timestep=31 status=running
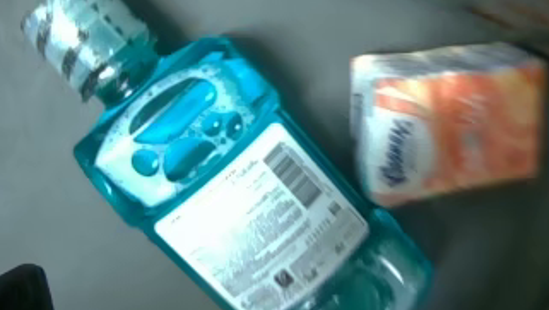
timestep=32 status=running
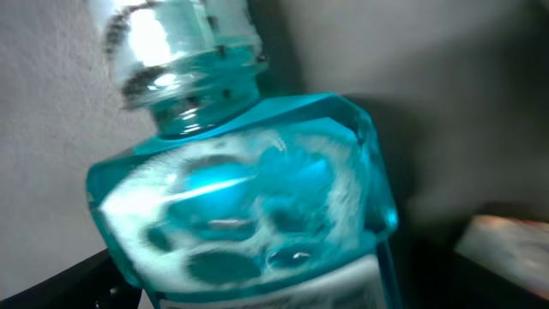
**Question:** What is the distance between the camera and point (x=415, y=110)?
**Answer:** The distance between the lens and point (x=415, y=110) is 8cm.

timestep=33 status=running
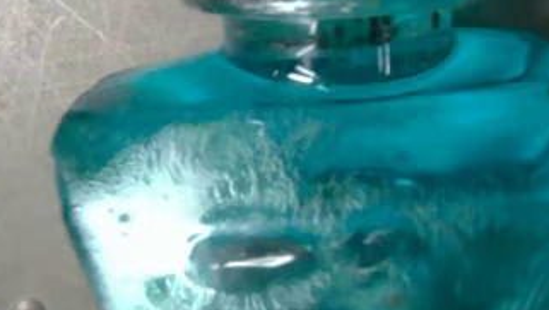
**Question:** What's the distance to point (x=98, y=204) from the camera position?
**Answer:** The range from the camera to point (x=98, y=204) is 7cm.

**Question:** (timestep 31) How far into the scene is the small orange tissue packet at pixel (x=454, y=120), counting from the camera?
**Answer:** From where the picture was taken, the small orange tissue packet at pixel (x=454, y=120) is about 21cm away.

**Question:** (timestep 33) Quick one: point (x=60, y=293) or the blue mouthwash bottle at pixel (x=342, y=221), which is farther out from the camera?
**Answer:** Of the blue mouthwash bottle at pixel (x=342, y=221) and point (x=60, y=293), the more distant from the viewpoint is point (x=60, y=293).

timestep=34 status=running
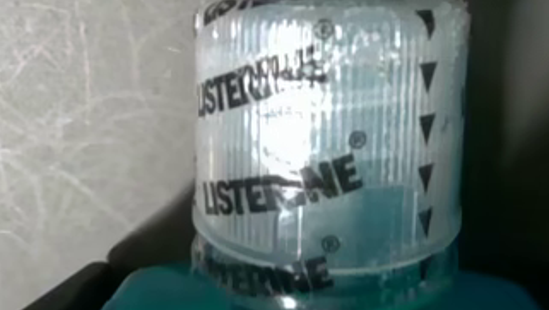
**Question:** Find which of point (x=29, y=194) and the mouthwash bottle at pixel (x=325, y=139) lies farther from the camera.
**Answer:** Of point (x=29, y=194) and the mouthwash bottle at pixel (x=325, y=139), the one with the larger depth is point (x=29, y=194).

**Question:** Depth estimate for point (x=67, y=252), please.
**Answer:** Point (x=67, y=252) is at a depth of 10cm.

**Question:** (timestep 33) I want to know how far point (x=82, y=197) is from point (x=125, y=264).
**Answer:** Point (x=125, y=264) lies at a distance from point (x=82, y=197) of about 1cm.

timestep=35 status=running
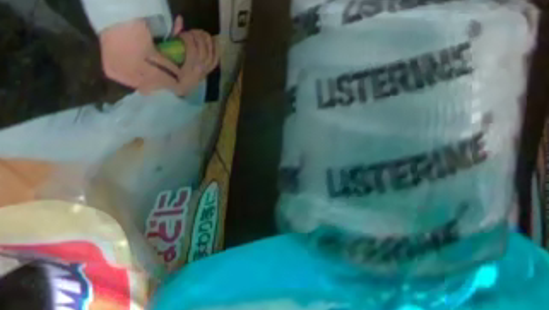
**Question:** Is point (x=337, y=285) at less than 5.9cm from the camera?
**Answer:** No

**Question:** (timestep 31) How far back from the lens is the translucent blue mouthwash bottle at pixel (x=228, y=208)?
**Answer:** In camera coordinates, the translucent blue mouthwash bottle at pixel (x=228, y=208) has a depth of 20cm.

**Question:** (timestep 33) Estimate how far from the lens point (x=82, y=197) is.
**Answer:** From where the picture was taken, point (x=82, y=197) is about 7cm away.

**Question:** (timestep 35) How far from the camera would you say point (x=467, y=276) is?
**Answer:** From where the picture was taken, point (x=467, y=276) is about 8cm away.

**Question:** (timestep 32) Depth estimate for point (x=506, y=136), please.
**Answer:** Along the camera's viewing axis, point (x=506, y=136) is 9cm out.

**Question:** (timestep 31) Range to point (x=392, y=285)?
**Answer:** Measured from the camera, point (x=392, y=285) is 21cm away.

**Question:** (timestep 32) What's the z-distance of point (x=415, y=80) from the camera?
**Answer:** The distance from the camera to point (x=415, y=80) is 8cm.

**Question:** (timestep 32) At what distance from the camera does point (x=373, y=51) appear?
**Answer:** Looking through the camera, point (x=373, y=51) is about 8cm away.

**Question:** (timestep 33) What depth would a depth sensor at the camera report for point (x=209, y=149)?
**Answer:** Relative to the camera, point (x=209, y=149) sits at a depth of 6cm.

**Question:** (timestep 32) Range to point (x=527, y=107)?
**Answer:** The camera's distance to point (x=527, y=107) comes out to 8cm.

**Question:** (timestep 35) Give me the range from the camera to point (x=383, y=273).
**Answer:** The distance from the camera to point (x=383, y=273) is 8cm.

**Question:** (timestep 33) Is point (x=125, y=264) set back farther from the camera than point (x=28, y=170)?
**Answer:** No

